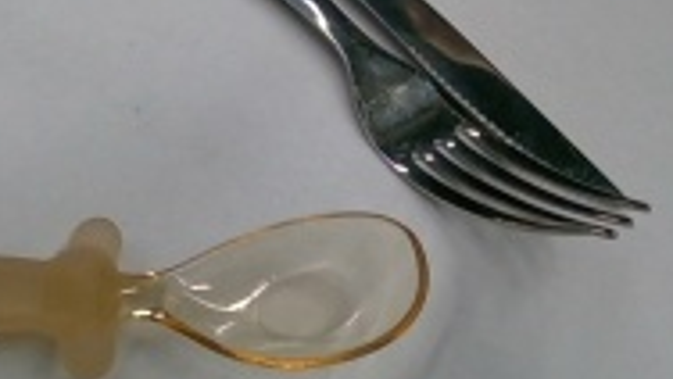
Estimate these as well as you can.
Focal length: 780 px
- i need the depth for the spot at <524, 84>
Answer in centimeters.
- The camera is 18.4cm from the spot at <524, 84>.
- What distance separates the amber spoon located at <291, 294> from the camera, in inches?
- Looks like 5.6in.
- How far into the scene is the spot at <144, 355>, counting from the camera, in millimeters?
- Roughly 131mm from the viewpoint.
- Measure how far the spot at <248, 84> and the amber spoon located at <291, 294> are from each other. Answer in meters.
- Roughly 0.051m.
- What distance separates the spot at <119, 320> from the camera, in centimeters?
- That's 12.6cm.
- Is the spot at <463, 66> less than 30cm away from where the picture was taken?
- Yep
